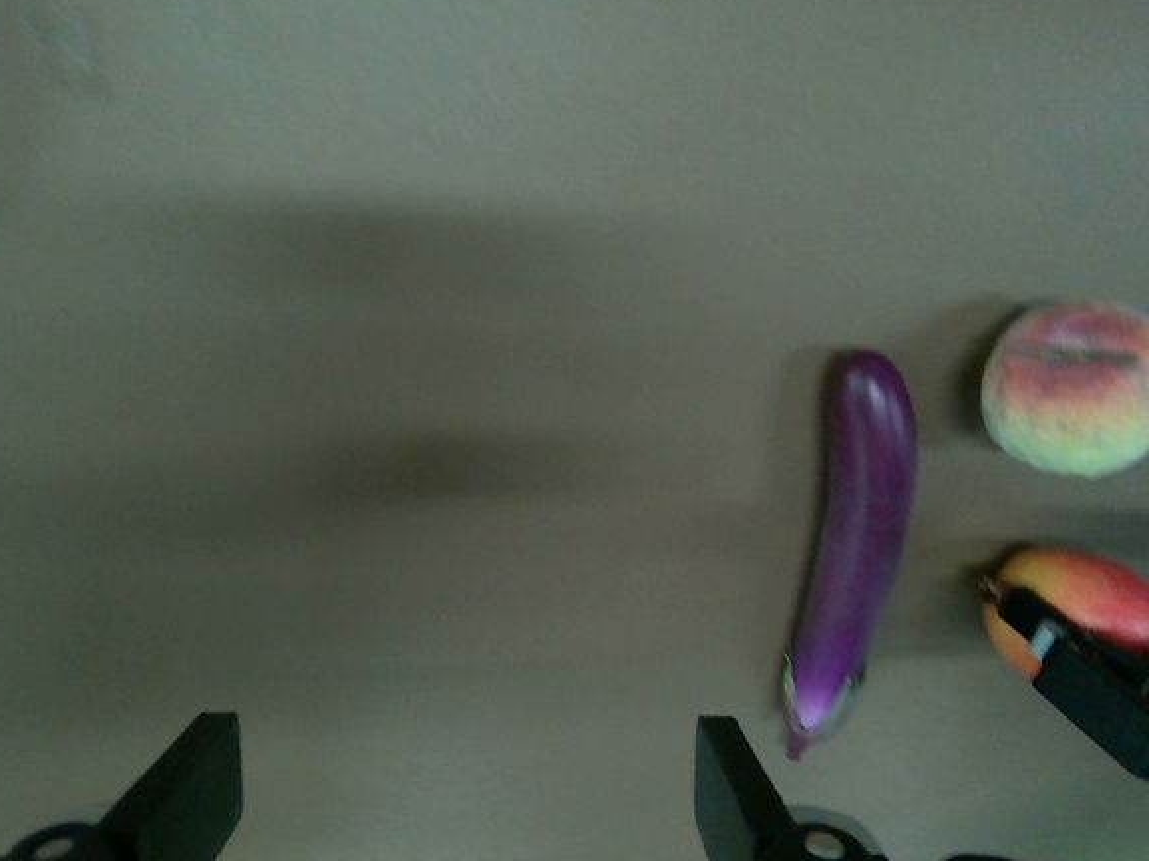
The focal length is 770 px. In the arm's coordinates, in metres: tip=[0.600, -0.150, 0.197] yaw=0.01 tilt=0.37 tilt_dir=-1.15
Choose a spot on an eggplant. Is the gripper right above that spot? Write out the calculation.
Eggplant: pixel (873, 440)
Where the gripper would land: (425, 399)
Gap right in the picture ≈ 0.204 m
Gap up in the picture ≈ -0.025 m
Picture right, in the arm's axes = (cos(yaw), sin(yaw)) = (cos(0.01), sin(0.01)) = (1.000, 0.010)
Picture up, in the arm's axes = (-sin(yaw), cos(yaw)) = (-0.010, 1.000)
Move = gap right * picture right + gap up * picture up = 0.204 * (1.000, 0.010) + (-0.025) * (-0.010, 1.000) = (0.204, -0.023) m
Target = tip + move = (0.600, -0.150) + (0.204, -0.023) = (0.804, -0.173) m
Distance to move = sqrt(0.204^2 + (-0.023)^2) = 0.205 m
Lined up (within 0.02 m)? 0.205 >= 0.02, so no
